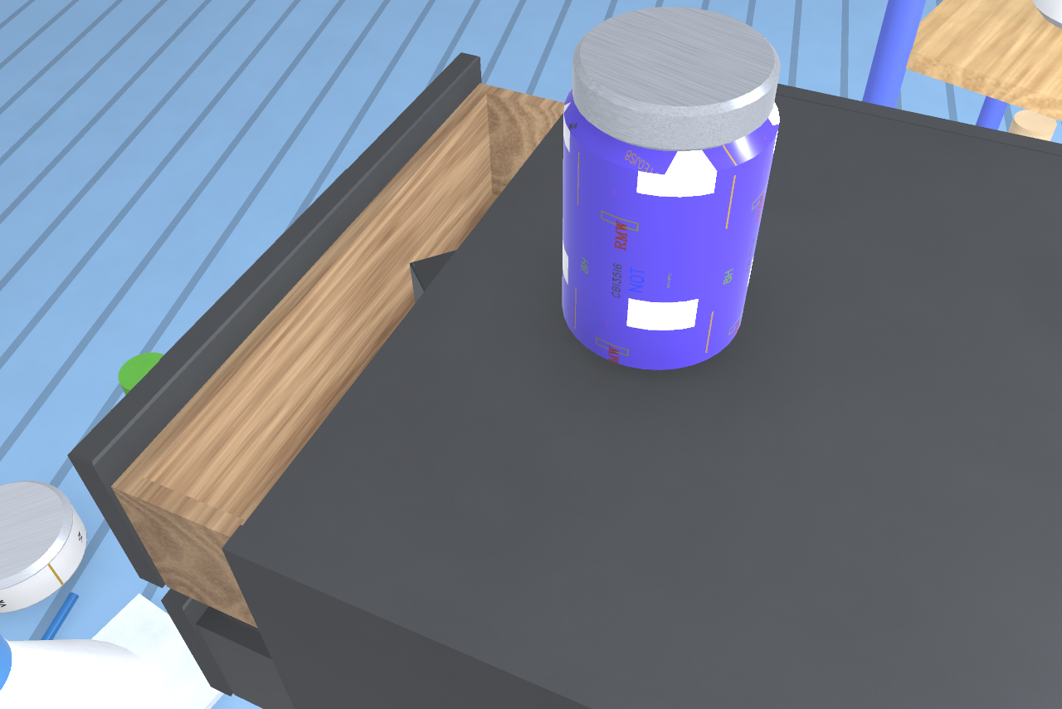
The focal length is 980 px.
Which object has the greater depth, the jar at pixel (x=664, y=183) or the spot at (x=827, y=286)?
The spot at (x=827, y=286).
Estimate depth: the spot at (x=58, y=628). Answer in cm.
61.9 centimeters.
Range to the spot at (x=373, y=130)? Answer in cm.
100.2 centimeters.
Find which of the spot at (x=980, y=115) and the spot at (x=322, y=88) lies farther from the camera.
The spot at (x=322, y=88).
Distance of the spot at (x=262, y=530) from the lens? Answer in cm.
30.9 centimeters.
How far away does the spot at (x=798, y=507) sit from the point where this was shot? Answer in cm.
31.2 centimeters.
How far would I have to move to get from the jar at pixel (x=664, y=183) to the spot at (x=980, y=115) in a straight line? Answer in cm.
67.6 centimeters.
